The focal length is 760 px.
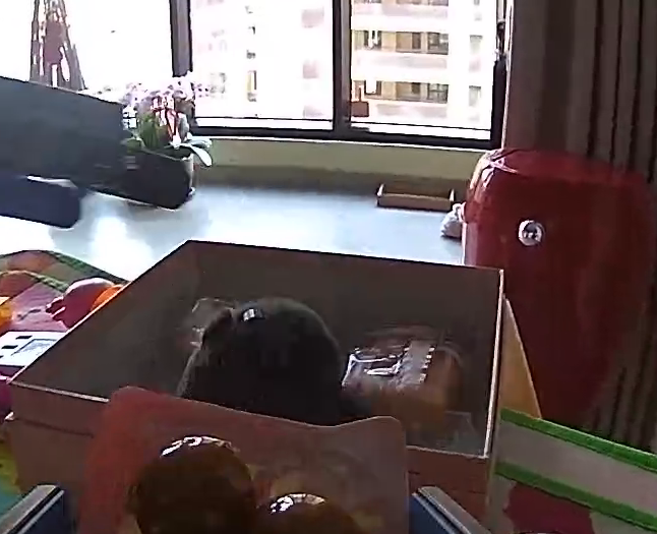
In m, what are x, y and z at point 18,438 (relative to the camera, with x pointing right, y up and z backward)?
(-0.132, -0.073, -0.299)

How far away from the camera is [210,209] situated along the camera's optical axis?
9.172ft

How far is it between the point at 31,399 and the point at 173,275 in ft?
0.535

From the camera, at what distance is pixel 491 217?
0.938 metres

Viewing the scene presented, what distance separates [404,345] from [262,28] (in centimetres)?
289.3

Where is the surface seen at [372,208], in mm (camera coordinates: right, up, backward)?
(166, 220, -2829)

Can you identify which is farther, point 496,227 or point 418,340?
point 496,227

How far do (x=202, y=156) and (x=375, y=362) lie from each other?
2.633 metres

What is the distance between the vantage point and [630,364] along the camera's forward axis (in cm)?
116.3

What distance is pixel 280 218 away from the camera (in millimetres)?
2698

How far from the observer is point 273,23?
3.064m

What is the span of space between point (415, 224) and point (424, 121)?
64.2 centimetres

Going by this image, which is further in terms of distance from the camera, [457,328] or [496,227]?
[496,227]

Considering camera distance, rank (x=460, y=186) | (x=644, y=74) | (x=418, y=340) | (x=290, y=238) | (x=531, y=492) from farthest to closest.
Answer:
1. (x=460, y=186)
2. (x=290, y=238)
3. (x=644, y=74)
4. (x=418, y=340)
5. (x=531, y=492)

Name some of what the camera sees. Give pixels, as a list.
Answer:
- black plush toy (271, 346)
- open cardboard box (62, 387)

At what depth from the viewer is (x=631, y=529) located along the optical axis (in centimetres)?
31.5

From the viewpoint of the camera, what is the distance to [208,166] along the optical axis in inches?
121.59

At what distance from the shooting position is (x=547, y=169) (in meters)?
0.941
